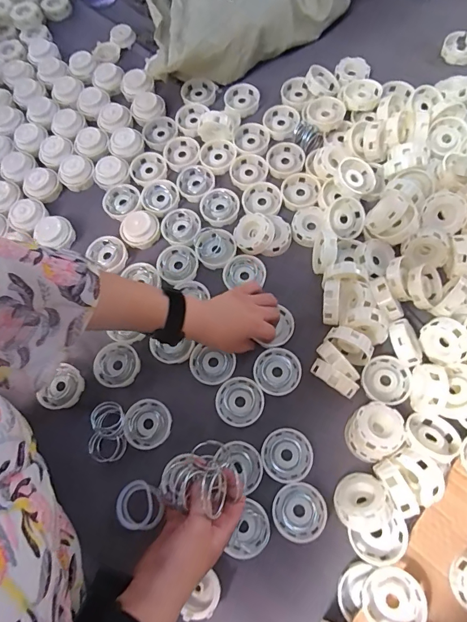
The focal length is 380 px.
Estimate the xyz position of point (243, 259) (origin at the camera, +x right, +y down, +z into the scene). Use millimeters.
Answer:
(14, -76, 556)

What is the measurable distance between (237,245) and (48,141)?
0.385 meters

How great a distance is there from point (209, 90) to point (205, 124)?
0.105 m

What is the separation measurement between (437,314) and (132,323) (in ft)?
1.242

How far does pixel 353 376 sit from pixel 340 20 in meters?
0.623

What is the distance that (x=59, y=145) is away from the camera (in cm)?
64.8

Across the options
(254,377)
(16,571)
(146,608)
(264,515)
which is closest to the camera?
(16,571)

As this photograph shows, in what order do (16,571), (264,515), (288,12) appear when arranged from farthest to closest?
(288,12) > (264,515) > (16,571)

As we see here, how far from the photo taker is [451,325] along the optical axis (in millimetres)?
459

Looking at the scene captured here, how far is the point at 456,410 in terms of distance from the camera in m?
0.444

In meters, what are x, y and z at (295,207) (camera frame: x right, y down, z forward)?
(0.094, -0.158, 0.579)

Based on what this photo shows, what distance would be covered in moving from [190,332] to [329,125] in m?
0.408

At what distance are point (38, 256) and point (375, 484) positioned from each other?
0.420 metres

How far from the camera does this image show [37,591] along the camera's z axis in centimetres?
22.7

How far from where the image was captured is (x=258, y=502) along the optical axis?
44.8 centimetres

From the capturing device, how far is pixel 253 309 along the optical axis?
0.457 m

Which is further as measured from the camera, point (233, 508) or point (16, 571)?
point (233, 508)

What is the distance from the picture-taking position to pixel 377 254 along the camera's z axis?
52.9cm

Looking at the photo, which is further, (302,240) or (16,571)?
(302,240)

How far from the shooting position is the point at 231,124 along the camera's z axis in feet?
1.998

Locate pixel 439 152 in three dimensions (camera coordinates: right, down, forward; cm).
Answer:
(30.9, -23.9, 57.2)

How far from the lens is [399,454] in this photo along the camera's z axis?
0.436m

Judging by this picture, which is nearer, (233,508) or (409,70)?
(233,508)
